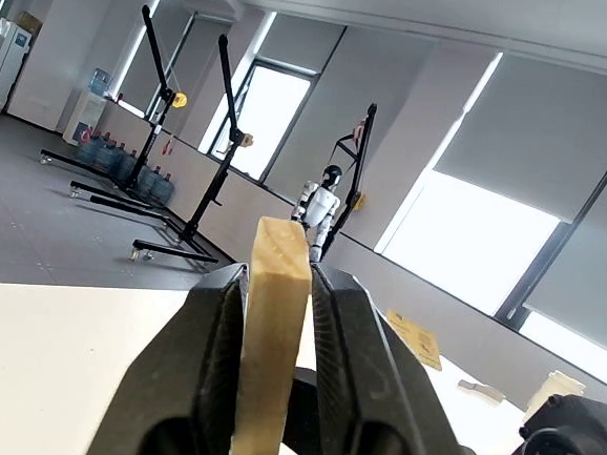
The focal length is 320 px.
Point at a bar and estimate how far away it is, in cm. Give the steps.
Location: (274, 333)
Edges: (242, 345), (297, 352)
Apparent span = sqrt((297 - 242)**2 + (352 - 345)**2) = 55 px
Real span ~ 1.3 cm
Depth = focal length * real span / apparent span = 320 * 1.3 / 55 = 7.6 cm
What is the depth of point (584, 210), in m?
2.111
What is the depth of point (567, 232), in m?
2.153
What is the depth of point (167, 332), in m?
0.066
